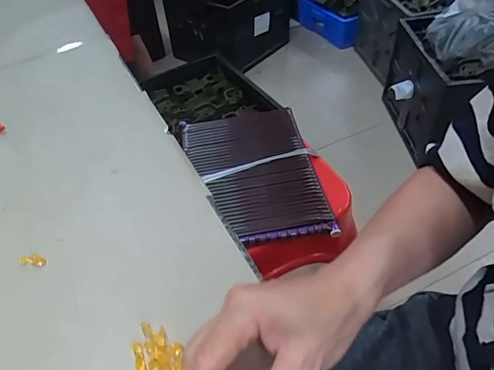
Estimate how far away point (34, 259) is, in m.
0.350
